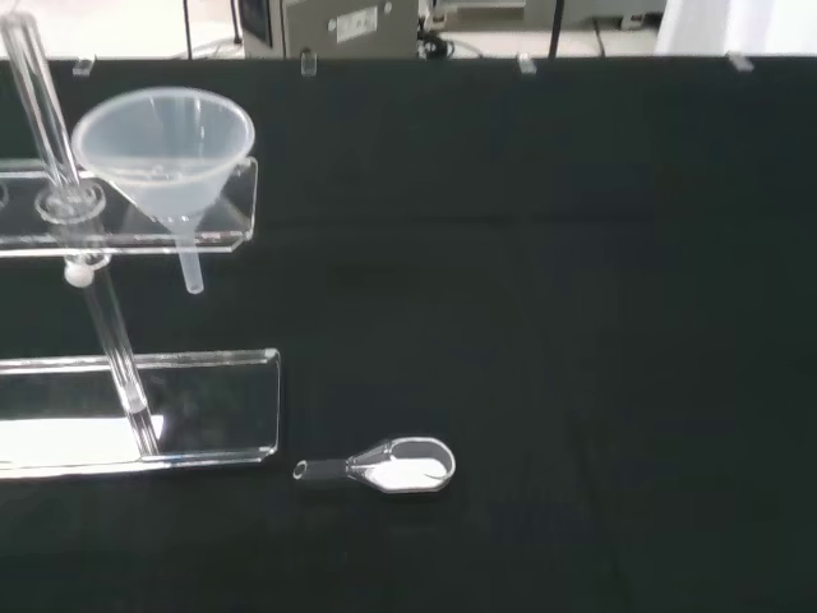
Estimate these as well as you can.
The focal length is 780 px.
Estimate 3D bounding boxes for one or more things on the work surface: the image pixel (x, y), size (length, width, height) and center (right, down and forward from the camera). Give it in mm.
- clear glass flask: [405, 464]; [106, 29, 19]; [-22, 107, 519] mm

